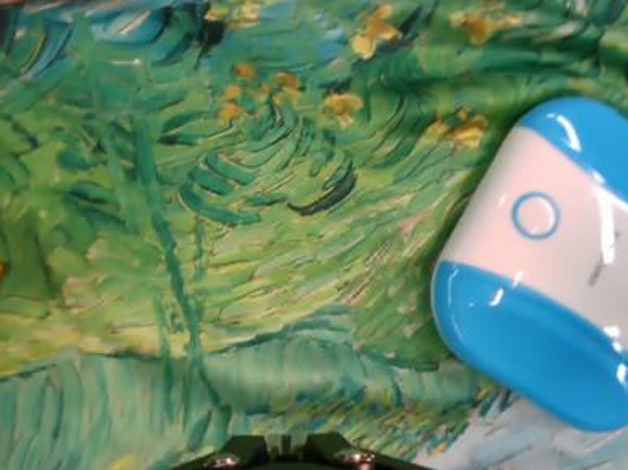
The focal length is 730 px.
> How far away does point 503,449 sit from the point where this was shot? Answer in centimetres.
42.5 centimetres
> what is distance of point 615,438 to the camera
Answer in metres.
0.445 metres
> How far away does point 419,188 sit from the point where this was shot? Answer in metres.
0.419 metres
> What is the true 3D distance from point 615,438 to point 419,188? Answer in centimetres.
19.4 centimetres
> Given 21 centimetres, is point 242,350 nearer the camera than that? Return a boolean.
false
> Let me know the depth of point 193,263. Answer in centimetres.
38.3 centimetres
